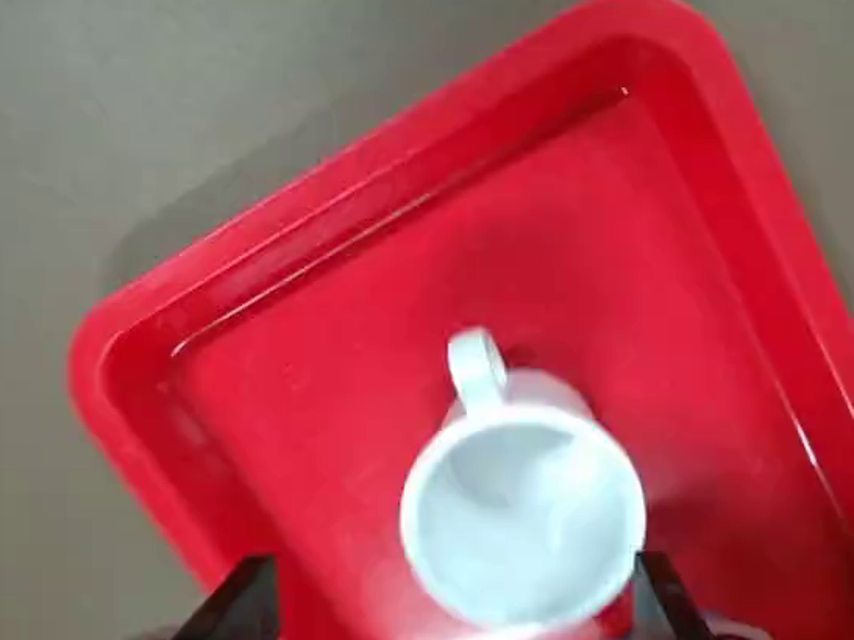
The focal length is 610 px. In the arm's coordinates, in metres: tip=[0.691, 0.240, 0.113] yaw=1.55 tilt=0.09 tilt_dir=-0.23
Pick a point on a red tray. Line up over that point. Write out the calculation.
Red tray: pixel (587, 202)
Going straight down, the gripper lands at: (475, 451)
Offset right in the image ≈ 0.043 m
Offset up in the image ≈ 0.092 m
Image right, in the arm's axes = (cos(yaw), sin(yaw)) = (cos(1.55), sin(1.55)) = (0.021, 1.000)
Image up, in the arm's axes = (-sin(yaw), cos(yaw)) = (-1.000, 0.021)
Move = offset right · image right + offset up · image up = 0.043 · (0.021, 1.000) + 0.092 · (-1.000, 0.021) = (-0.091, 0.045) m
New position = tip + move = (0.691, 0.240) + (-0.091, 0.045) = (0.600, 0.285) m
Distance to move = √((-0.091)² + 0.045²) = 0.102 m
Lined up before moving (within 0.02 m)? 0.102 ≥ 0.02, so no
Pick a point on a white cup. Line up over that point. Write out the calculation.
White cup: pixel (525, 498)
Going straight down, the gripper lands at: (475, 451)
Offset right in the image ≈ 0.019 m
Offset up in the image ≈ -0.018 m
Image right, in the arm's axes = (cos(yaw), sin(yaw)) = (cos(1.55), sin(1.55)) = (0.021, 1.000)
Image up, in the arm's axes = (-sin(yaw), cos(yaw)) = (-1.000, 0.021)
Move = offset right · image right + offset up · image up = 0.019 · (0.021, 1.000) + (-0.018) · (-1.000, 0.021) = (0.018, 0.019) m
New position = tip + move = (0.691, 0.240) + (0.018, 0.019) = (0.709, 0.259) m
Distance to move = √(0.018² + 0.019²) = 0.026 m
Lined up before moving (within 0.02 m)? 0.026 ≥ 0.02, so no
